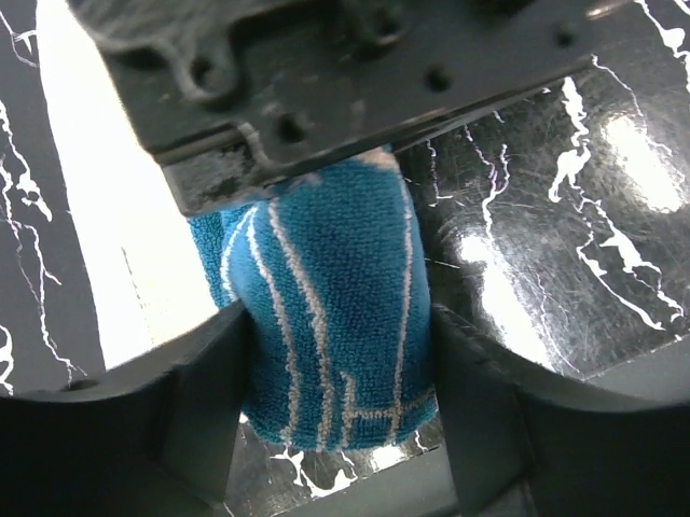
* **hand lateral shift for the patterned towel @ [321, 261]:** Left: 0.5 centimeters.
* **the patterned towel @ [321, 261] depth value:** 11.4 centimeters.
